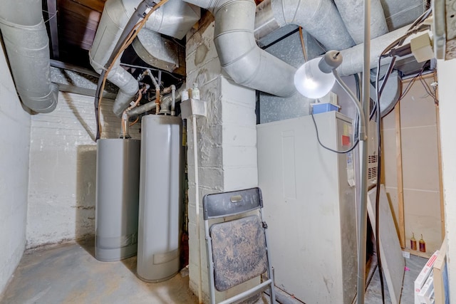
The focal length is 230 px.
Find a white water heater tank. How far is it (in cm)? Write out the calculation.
Position in the image: (159, 197)
Edge pixels: (157, 281), (162, 116)
Size in the image = sqrt((162 - 157)^2 + (281 - 116)^2) = 165 px
Real size ≈ 145.0 cm
Distance = focal length * real size / size in the image = 230 * 145.0 / 165 = 202.1 cm
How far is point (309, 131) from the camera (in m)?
1.64
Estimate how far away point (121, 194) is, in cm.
242.9
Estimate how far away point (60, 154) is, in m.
2.90
